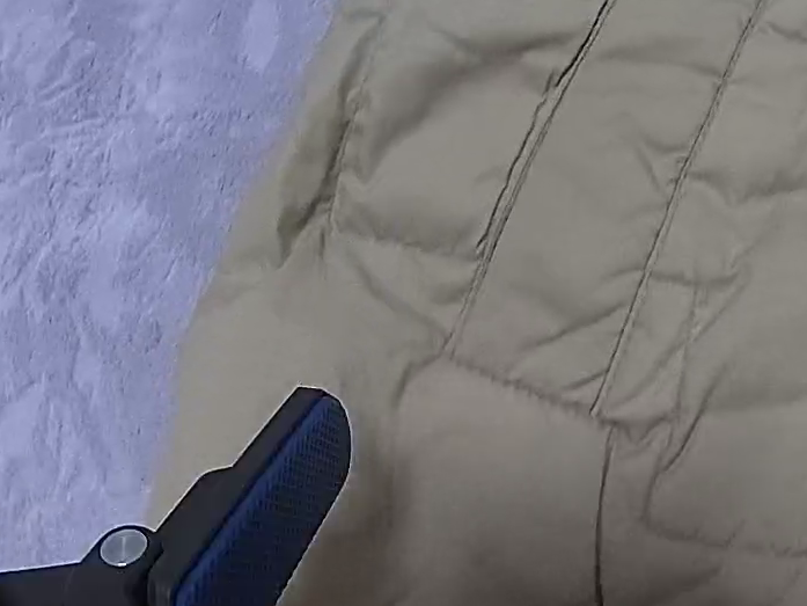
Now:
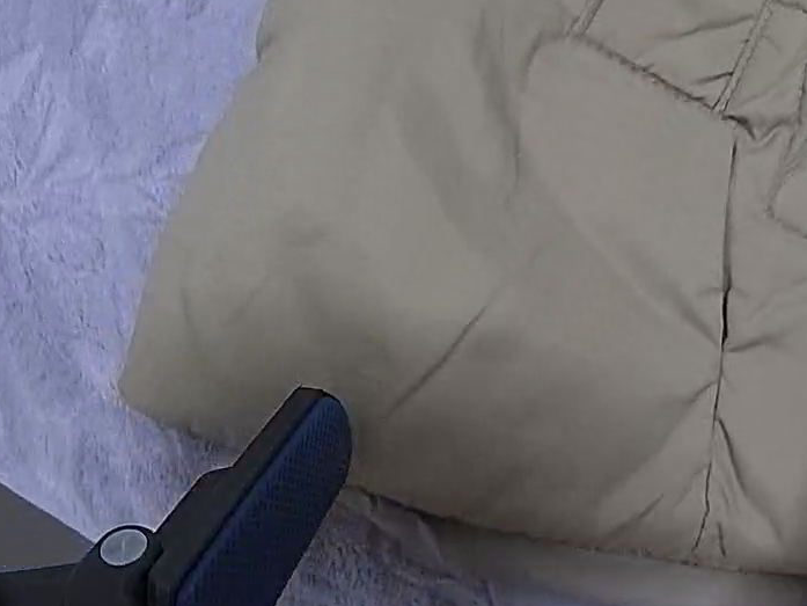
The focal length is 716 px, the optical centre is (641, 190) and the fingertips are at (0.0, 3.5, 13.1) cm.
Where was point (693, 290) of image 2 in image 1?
[564, 605]
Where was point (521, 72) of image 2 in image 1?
[392, 409]
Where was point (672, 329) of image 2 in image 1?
out of view
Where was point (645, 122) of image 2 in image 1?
[516, 438]
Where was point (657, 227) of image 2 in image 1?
[526, 548]
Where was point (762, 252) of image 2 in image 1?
[636, 563]
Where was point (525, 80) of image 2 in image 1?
[396, 416]
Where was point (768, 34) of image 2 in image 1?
[643, 320]
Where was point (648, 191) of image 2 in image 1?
[518, 514]
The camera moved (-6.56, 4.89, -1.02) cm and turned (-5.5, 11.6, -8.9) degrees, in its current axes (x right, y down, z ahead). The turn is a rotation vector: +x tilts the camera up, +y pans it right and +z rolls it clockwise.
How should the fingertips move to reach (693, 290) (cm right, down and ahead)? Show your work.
Match in image 1: (564, 605)
Lens distortion: noticeable, but triangulation still works here
Without the rotation = (564, 605) rotated by (5.5, -11.6, 8.9) degrees = (361, 508)
Shift in x = 361 - 693 = -332 px
Pixels from centre = 361 - 641 = -280 px
Depth = (focal length * move right - pixels from centre * move ahead) / shift = (716 * (-6.56) - (-280) * (-1.02)) / (-332) = (-4696.96 - 285.6) / (-332) = -4982.56 / (-332) = 15.0 cm
Right of the camera = (x - centre x) * depth / focal length = (693 - 641) * 15.0 / 716 = 1.1 cm
Down from the camera = (y - centre y) * depth / focal length = (290 - 190) * 15.0 / 716 = 2.1 cm
Offset = (right, down, depth) - fingertips = (1.1, 2.1, 15.0) - (0.0, 3.5, 13.1) = (1.1, -1.4, 1.9) cm
Between the fingers? no
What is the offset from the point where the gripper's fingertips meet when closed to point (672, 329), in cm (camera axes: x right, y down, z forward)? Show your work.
Match in image 1: out of view, so can't triangulate
Depth ≈ 13.6 cm
Right of the camera = (x - centre x) * depth / focal length = (672 - 641) * 13.6 / 716 = 0.6 cm
Down from the camera = (y - centre y) * depth / focal length = (329 - 190) * 13.6 / 716 = 2.6 cm
Offset = (right, down, depth) - fingertips = (0.6, 2.6, 13.6) - (0.0, 3.5, 13.1) = (0.6, -0.9, 0.5) cm
Between the fingers? maybe
